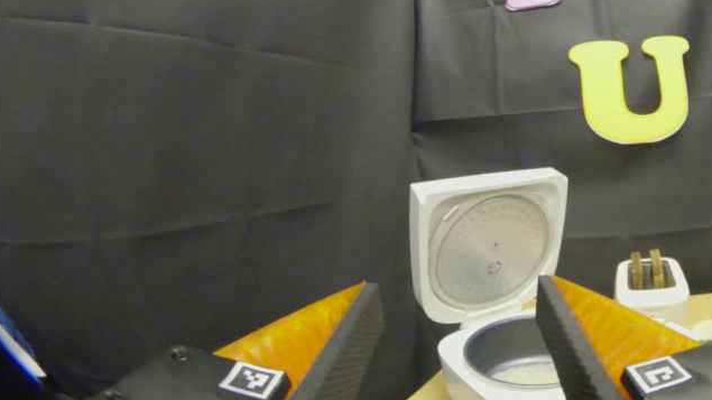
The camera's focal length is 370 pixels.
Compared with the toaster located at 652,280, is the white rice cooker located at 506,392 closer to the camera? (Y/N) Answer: Y
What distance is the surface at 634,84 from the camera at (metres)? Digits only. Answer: 0.687
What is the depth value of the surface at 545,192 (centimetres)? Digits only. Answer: 47.5
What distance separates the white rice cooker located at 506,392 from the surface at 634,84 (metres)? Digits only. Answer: 0.896
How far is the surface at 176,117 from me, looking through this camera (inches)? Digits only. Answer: 24.7
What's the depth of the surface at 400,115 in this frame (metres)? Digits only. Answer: 1.143
